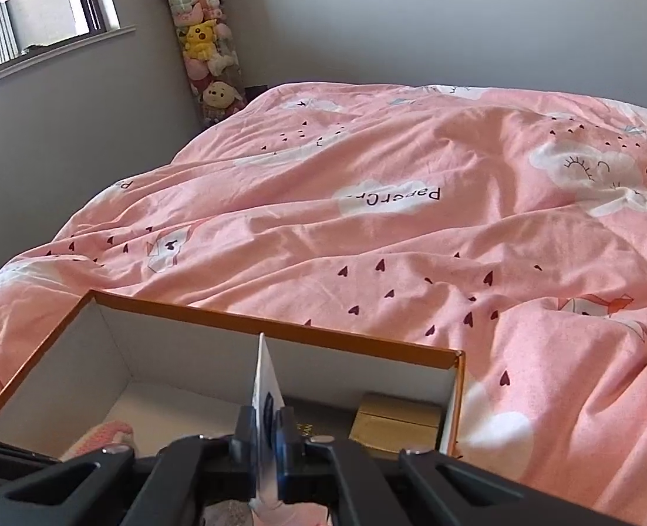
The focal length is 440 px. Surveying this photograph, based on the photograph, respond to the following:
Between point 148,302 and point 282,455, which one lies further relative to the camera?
point 148,302

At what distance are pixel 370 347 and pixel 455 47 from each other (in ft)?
6.12

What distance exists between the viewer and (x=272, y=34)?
2.00 m

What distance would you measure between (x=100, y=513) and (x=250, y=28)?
2.33 m

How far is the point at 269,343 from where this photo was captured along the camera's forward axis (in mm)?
306

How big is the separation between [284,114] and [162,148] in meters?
1.19

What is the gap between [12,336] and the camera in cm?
37.2

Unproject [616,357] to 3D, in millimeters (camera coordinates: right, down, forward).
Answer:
(248, 69, 301)

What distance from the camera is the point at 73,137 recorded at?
1509 mm

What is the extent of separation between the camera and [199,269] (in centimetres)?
49.4

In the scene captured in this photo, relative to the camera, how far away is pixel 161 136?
1.98m

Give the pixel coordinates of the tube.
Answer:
(267, 387)

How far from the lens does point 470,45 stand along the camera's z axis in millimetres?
1705

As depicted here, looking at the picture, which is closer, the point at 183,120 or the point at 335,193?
the point at 335,193

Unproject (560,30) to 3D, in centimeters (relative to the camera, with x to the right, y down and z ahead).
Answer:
(103.5, -101.0, 149.3)

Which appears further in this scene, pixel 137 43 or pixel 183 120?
pixel 183 120

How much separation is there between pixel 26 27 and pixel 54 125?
157.6 centimetres

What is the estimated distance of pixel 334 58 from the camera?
6.484 feet
